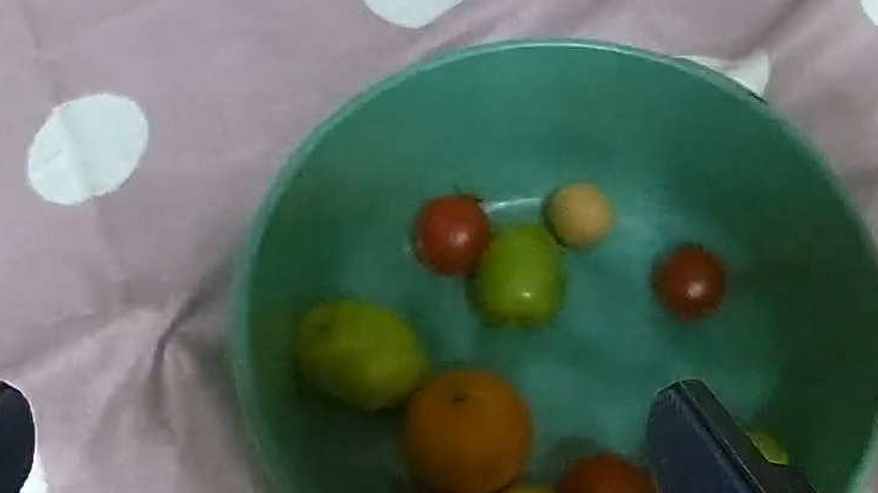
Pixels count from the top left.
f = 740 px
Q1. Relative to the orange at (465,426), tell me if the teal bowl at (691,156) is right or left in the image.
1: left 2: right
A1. 2: right

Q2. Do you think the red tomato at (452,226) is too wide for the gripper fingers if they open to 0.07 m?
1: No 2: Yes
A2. 1: No

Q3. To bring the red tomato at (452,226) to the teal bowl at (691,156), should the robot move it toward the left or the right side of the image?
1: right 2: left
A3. 1: right

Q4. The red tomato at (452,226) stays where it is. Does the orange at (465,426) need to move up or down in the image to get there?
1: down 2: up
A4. 2: up

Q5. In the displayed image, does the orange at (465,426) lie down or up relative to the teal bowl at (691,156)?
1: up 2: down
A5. 2: down

